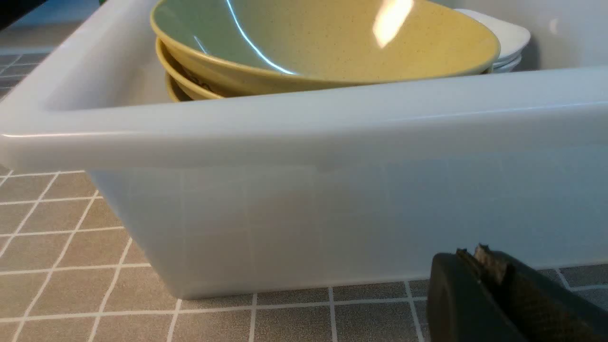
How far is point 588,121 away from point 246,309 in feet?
0.659

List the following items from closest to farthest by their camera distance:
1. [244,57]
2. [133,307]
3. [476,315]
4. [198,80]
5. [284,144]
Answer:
[476,315], [284,144], [198,80], [133,307], [244,57]

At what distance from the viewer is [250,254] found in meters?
0.242

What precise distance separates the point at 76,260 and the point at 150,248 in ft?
0.331

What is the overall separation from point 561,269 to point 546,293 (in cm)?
20.9

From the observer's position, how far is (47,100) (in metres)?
0.188

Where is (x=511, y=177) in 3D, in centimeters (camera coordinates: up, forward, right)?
(0.0, 20.6, 9.8)

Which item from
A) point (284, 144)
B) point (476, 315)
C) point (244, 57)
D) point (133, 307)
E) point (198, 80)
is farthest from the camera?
point (244, 57)

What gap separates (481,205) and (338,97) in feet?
0.341

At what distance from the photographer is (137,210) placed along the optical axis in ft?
0.700

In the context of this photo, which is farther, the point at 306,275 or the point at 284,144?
the point at 306,275

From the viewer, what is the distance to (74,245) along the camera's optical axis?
31.4 centimetres

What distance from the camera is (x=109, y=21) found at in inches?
10.58

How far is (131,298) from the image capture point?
0.897ft

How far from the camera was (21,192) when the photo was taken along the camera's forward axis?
370 mm

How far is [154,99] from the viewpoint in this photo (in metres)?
0.282

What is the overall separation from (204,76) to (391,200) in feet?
0.374

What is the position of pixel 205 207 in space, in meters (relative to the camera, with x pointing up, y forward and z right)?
(-0.015, 0.210, -0.049)

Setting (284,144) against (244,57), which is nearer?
(284,144)

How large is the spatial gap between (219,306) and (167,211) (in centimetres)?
8.3

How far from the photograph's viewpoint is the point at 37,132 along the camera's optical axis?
0.164m

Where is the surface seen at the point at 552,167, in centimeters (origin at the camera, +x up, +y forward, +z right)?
(0.4, 20.2, 11.5)

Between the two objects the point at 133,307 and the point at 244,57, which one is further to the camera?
the point at 244,57
